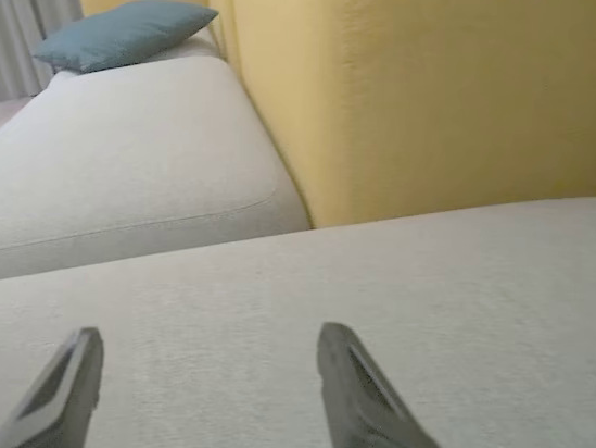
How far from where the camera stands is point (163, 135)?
818 mm

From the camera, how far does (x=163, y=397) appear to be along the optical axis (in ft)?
0.88

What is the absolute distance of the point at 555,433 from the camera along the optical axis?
24.7 cm

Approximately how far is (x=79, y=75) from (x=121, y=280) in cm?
128.6

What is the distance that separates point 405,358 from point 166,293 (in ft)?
0.57

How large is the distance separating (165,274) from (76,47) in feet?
4.72

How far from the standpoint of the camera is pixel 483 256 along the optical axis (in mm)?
401

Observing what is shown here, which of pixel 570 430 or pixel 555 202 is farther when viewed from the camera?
pixel 555 202

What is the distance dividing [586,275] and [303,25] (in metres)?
0.40

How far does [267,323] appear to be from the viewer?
0.33 meters

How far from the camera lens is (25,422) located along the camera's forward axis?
7.5cm

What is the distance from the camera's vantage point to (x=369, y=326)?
0.32m

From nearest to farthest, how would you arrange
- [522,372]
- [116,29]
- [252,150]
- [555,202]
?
[522,372] < [555,202] < [252,150] < [116,29]

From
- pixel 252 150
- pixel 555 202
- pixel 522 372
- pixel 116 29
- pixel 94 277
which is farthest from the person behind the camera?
pixel 116 29

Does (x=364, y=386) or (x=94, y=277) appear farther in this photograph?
(x=94, y=277)

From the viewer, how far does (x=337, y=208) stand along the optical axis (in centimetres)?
62.4

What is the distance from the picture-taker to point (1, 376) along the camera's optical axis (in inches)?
11.41

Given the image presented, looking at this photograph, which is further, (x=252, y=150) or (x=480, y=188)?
(x=252, y=150)

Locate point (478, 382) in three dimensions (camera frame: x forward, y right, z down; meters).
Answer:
(0.277, 0.089, 0.079)

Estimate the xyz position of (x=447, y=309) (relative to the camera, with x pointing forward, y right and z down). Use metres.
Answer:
(0.336, 0.088, 0.052)

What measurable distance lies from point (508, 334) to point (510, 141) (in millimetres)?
315

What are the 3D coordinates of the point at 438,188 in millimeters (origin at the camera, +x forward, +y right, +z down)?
(588, 139, -34)

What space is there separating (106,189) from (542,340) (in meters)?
0.52
